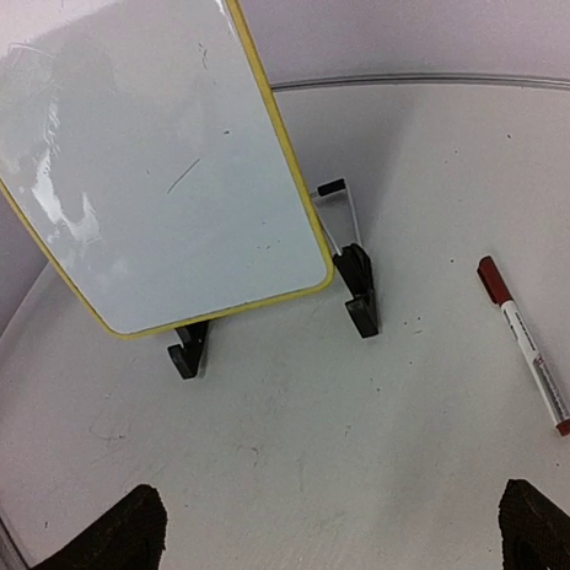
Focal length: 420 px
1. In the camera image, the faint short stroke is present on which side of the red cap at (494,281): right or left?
left
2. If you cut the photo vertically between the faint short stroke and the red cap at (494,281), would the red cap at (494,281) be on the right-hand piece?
yes
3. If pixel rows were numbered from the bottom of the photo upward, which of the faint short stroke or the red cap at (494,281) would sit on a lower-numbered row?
the red cap
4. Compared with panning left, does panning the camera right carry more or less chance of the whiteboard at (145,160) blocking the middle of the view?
less
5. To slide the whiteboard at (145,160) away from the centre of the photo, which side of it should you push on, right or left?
right
